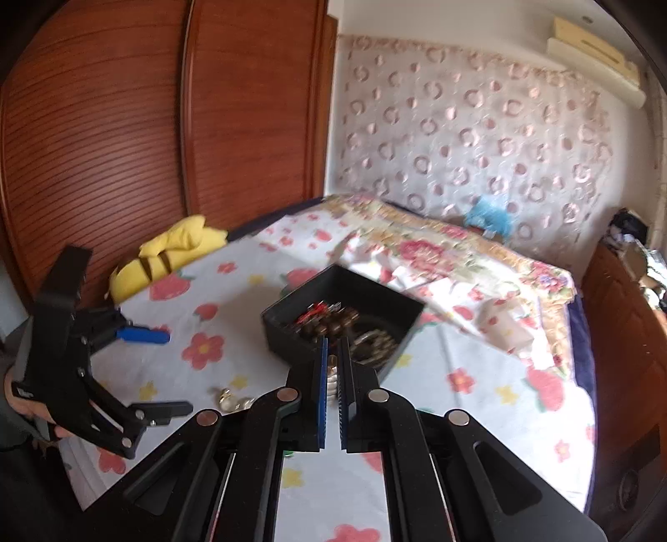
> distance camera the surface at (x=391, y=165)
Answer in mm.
Looks like 1953 millimetres.
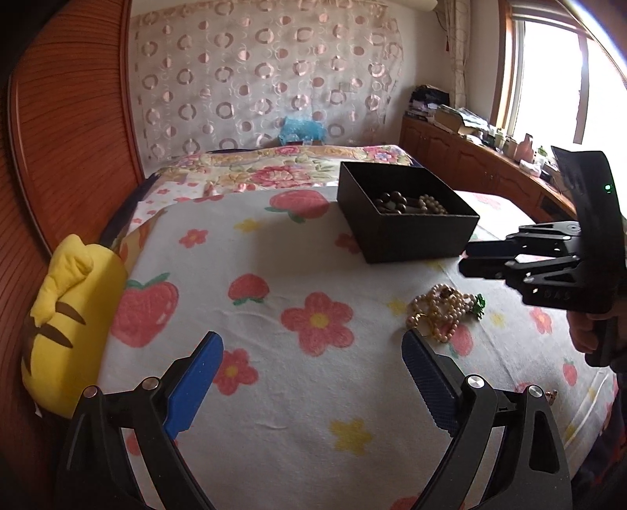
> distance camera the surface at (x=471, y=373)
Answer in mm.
Looks like 146 millimetres.
